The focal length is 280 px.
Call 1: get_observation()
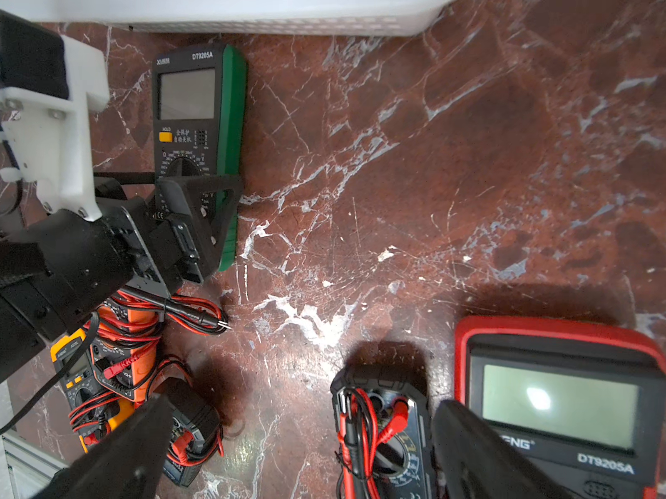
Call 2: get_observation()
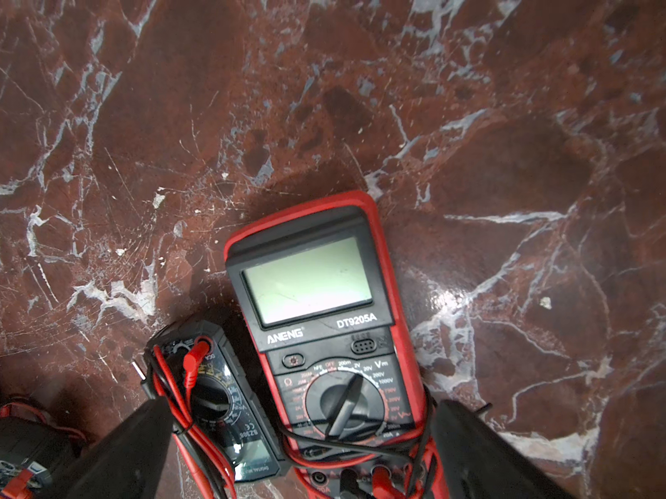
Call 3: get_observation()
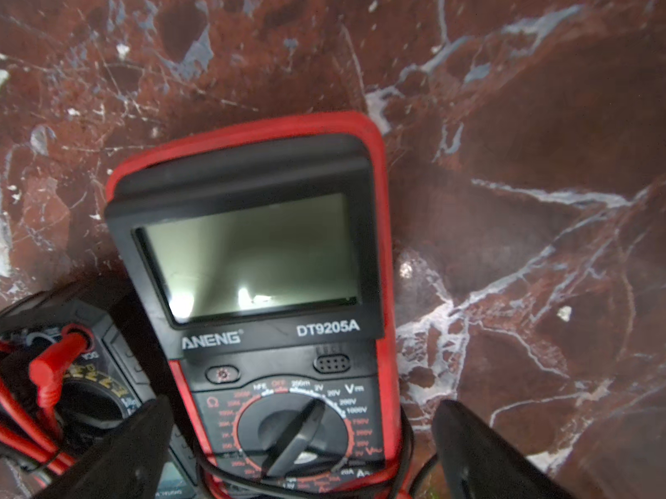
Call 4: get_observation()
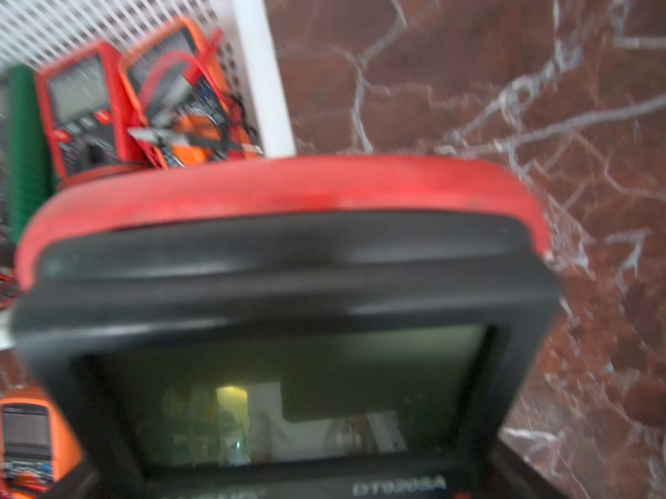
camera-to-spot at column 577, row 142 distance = 9.8 inches
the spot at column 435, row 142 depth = 10.1 inches
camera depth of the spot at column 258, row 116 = 6.5 inches
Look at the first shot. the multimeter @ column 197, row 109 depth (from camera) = 8.5 inches
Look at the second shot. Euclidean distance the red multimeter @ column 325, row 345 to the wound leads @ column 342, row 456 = 2.5 inches
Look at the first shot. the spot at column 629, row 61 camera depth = 6.4 inches
